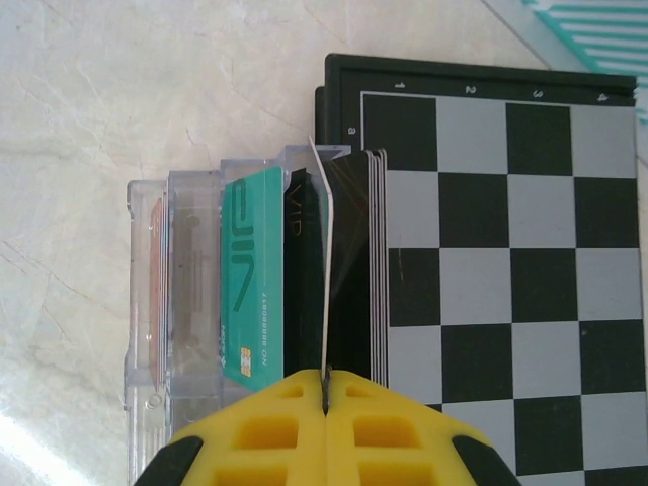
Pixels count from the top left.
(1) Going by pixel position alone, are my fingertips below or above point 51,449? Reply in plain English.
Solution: In the picture, the fingertips are above point 51,449.
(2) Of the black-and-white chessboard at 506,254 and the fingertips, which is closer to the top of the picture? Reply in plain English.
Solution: The black-and-white chessboard at 506,254 is closer to the top edge than the fingertips.
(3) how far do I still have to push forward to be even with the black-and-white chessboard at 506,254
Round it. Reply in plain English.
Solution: Along where the gripper points, the separation between its tips and the black-and-white chessboard at 506,254 is 12 centimeters.
